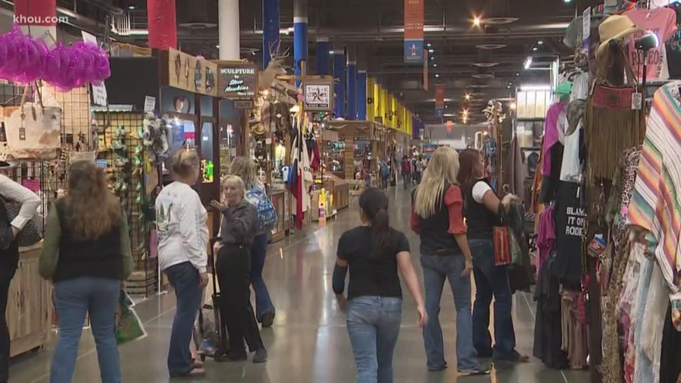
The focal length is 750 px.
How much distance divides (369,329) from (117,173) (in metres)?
4.97

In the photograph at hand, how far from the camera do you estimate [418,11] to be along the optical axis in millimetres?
15383

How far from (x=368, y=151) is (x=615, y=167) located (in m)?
25.9

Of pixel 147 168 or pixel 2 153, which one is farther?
pixel 147 168

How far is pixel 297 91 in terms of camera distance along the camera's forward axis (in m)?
14.5

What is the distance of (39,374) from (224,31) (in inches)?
370

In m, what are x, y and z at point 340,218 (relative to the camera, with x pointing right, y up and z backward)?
(0.00, -0.65, -18.19)

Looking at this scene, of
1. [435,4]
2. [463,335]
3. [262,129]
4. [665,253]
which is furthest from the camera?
[435,4]

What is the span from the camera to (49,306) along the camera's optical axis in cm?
593

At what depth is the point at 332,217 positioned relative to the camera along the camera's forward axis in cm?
1830

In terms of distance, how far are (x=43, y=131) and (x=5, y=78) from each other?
51 centimetres

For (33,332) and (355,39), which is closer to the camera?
(33,332)

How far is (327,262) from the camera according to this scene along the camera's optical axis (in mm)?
10633

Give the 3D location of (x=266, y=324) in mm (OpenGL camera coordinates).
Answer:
(-633, -1143, -6492)

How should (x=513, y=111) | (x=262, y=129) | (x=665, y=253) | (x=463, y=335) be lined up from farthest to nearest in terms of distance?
(x=262, y=129)
(x=513, y=111)
(x=463, y=335)
(x=665, y=253)

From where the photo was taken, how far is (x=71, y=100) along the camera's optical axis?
725cm

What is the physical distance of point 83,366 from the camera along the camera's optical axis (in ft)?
18.0

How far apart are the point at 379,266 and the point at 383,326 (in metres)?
0.30

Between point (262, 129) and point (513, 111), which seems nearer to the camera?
point (513, 111)

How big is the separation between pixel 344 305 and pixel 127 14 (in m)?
19.2

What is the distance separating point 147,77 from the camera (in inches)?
322

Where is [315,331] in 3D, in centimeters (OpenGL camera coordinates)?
(-22, -121, -655)

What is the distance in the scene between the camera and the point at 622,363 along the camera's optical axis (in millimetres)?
3668
